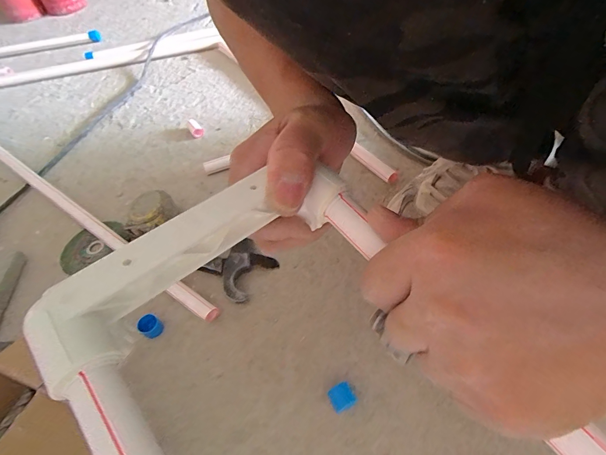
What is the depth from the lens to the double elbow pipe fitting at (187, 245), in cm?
18.1
